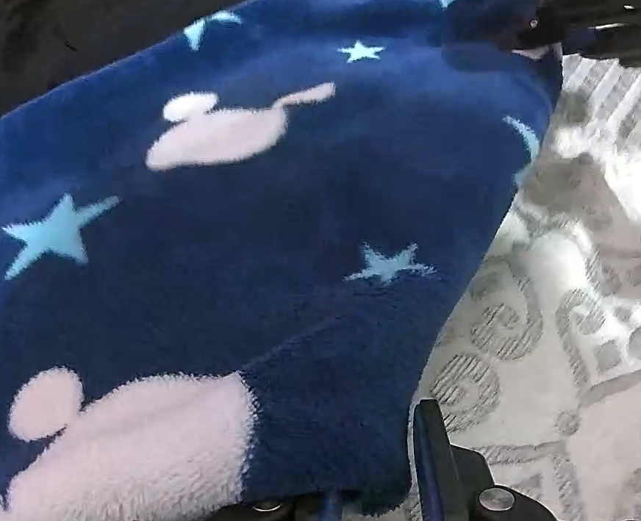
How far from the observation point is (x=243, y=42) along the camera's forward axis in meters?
0.18

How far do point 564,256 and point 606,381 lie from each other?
2.48 inches

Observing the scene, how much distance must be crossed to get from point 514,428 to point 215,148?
14.4 cm

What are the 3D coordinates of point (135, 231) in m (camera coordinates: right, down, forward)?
(-0.057, -0.009, 0.131)

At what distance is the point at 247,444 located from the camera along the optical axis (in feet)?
0.27

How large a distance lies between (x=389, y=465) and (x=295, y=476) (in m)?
0.02

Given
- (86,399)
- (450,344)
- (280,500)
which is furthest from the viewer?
(450,344)

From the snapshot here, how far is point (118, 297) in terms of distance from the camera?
119 mm

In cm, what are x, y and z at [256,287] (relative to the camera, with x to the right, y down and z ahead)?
(-1.7, 0.7, 11.8)

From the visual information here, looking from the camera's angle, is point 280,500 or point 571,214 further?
point 571,214

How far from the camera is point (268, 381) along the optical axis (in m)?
0.09

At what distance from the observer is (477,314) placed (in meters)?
0.16

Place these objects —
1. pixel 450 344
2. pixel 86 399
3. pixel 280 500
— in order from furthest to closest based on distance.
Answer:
pixel 450 344 > pixel 86 399 > pixel 280 500

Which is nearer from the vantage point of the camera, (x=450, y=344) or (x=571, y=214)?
(x=450, y=344)

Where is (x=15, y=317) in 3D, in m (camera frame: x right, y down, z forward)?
(-0.095, 0.015, 0.116)

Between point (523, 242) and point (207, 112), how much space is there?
5.77 inches

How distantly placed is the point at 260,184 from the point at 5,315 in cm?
9.2

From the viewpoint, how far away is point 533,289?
0.18 metres

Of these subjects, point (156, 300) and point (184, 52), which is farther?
point (184, 52)

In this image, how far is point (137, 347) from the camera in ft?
0.36

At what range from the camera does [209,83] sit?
17.3 cm

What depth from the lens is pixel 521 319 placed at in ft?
0.55

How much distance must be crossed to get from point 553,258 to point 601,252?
37 millimetres
